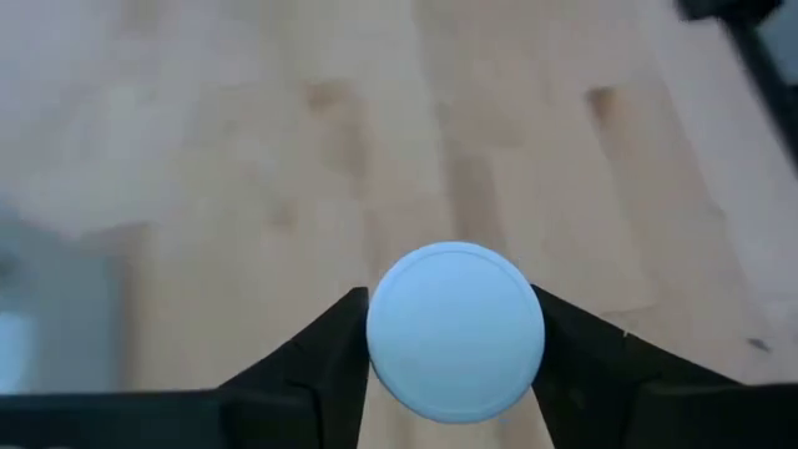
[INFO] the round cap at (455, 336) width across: 3.5 cm
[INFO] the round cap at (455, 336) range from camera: 7.9 cm
